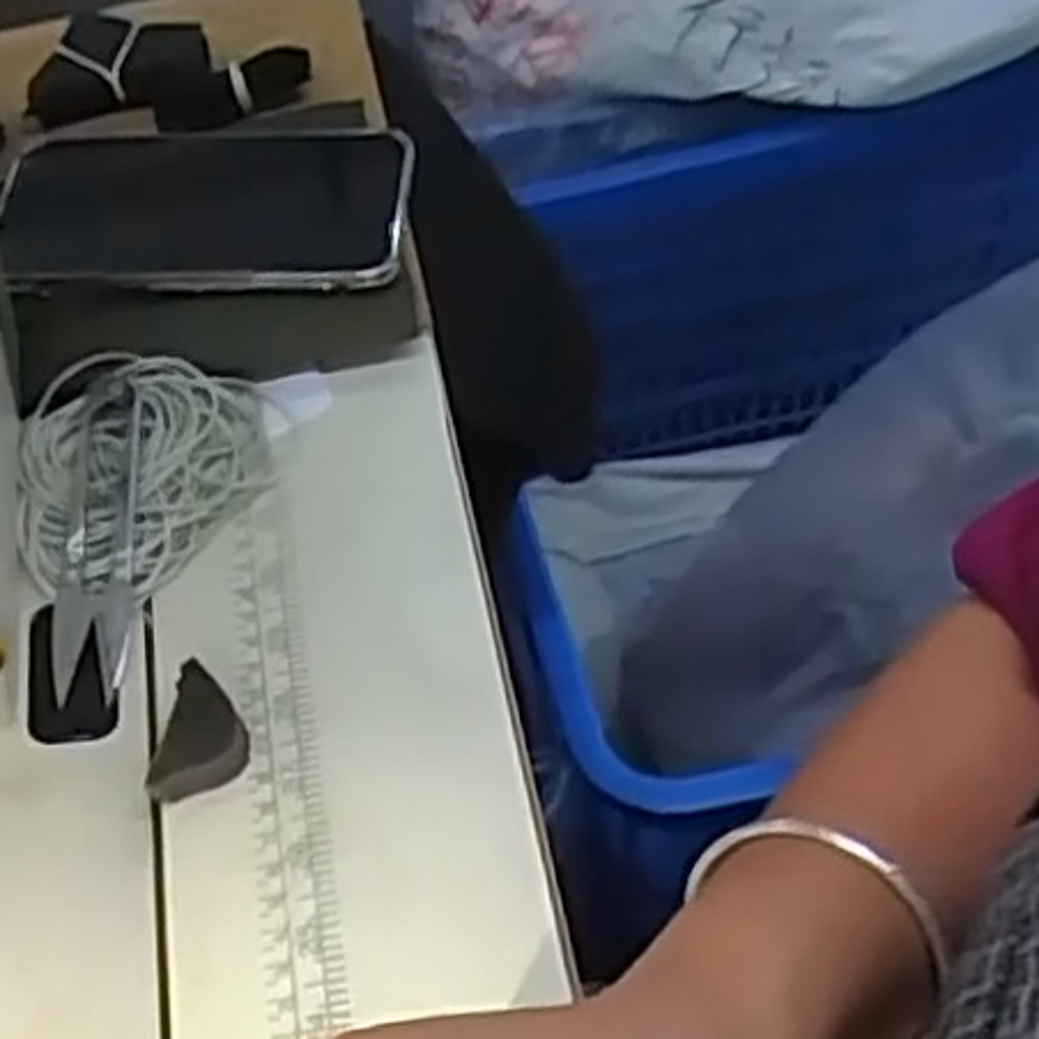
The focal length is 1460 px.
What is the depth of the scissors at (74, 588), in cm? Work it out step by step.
Opposite edges: (122, 371), (105, 703)
Actual size across the line of sight ≈ 11.2 cm
Apparent size = √((122 − 105)² + (703 − 371)²) = 332 px
Depth = focal length × actual size ÷ apparent size = 1460 × 11.2 ÷ 332 = 49.3 cm
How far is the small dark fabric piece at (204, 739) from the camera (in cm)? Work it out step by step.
Opposite edges: (199, 661), (154, 802)
Actual size across the line of sight ≈ 4.5 cm
Apparent size = √((199 − 154)² + (802 − 661)²) = 148 px
Depth = focal length × actual size ÷ apparent size = 1460 × 4.5 ÷ 148 = 44.4 cm
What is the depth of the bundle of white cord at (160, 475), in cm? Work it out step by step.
Opposite edges: (17, 468), (274, 468)
Actual size across the line of sight ≈ 8.9 cm
Apparent size = 274 − 17 = 257 px
Depth = focal length × actual size ÷ apparent size = 1460 × 8.9 ÷ 257 = 50.6 cm
